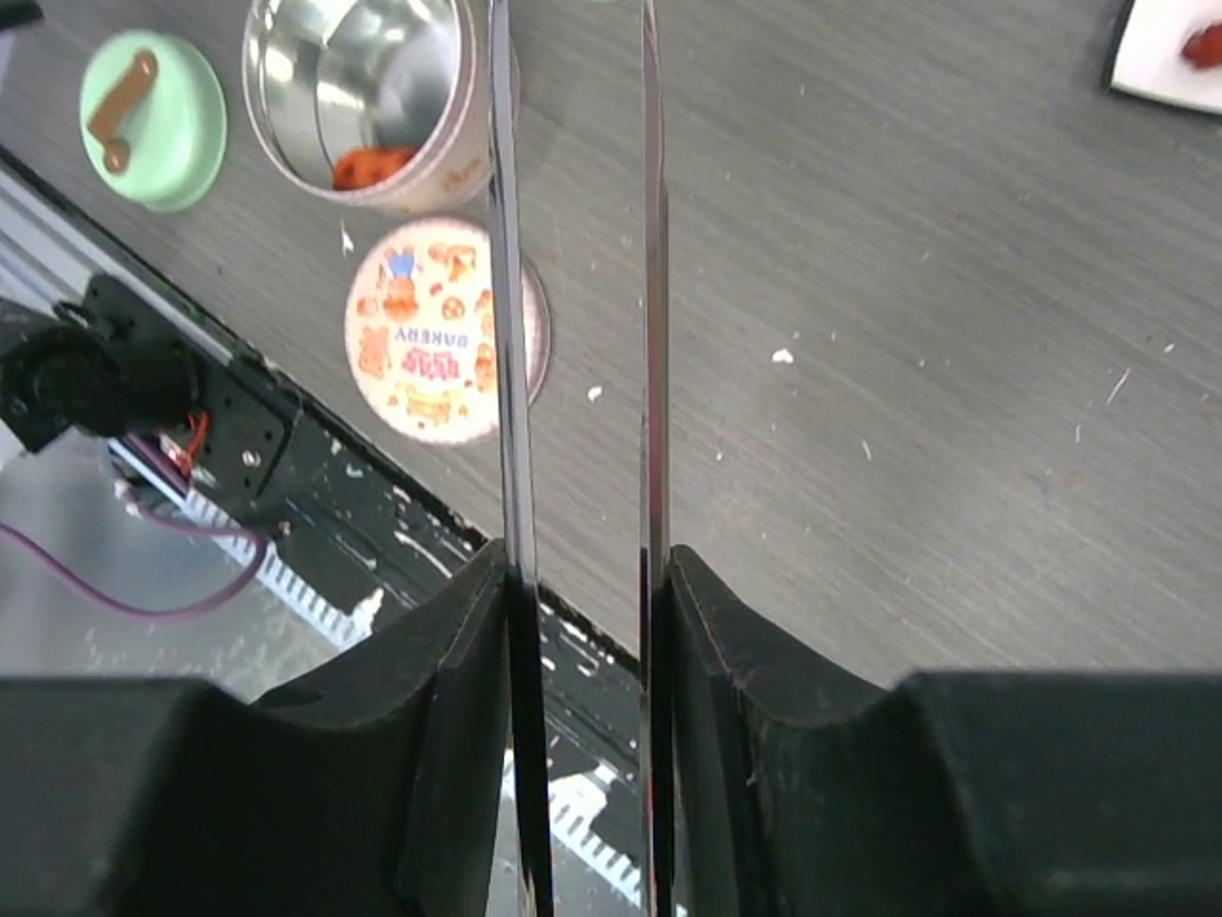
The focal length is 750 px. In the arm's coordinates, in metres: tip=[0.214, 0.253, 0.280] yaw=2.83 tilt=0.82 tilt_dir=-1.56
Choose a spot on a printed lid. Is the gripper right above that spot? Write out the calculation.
Printed lid: at (417, 323)
Going straight down, the gripper lands at: (762, 446)
Gap right in the picture ≈ -0.202 m
Gap up in the picture ≈ 0.070 m
Picture right, in the arm's axes = (cos(yaw), sin(yaw)) = (cos(2.83), sin(2.83)) = (-0.952, 0.307)
Picture up, in the arm's axes = (-sin(yaw), cos(yaw)) = (-0.307, -0.952)
Move = gap right × picture right + gap up × picture up = -0.202 × (-0.952, 0.307) + 0.070 × (-0.307, -0.952) = (0.171, -0.129) m
New position = tip + move = (0.214, 0.253) + (0.171, -0.129) = (0.385, 0.124) m
Length of the move = √(0.171² + (-0.129)²) = 0.214 m
Lined up (within 0.02 m)? 0.214 ≥ 0.02, so no
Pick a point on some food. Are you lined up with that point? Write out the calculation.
Food: at (367, 167)
Going straight down, the gripper lands at: (762, 446)
Gap right in the picture ≈ -0.217 m
Gap up in the picture ≈ 0.157 m
Picture right, in the arm's axes = (cos(yaw), sin(yaw)) = (cos(2.83), sin(2.83)) = (-0.952, 0.307)
Picture up, in the arm's axes = (-sin(yaw), cos(yaw)) = (-0.307, -0.952)
Move = gap right × picture right + gap up × picture up = -0.217 × (-0.952, 0.307) + 0.157 × (-0.307, -0.952) = (0.158, -0.216) m
New position = tip + move = (0.214, 0.253) + (0.158, -0.216) = (0.372, 0.037) m
Length of the move = √(0.158² + (-0.216)²) = 0.268 m
Lined up (within 0.02 m)? 0.268 ≥ 0.02, so no
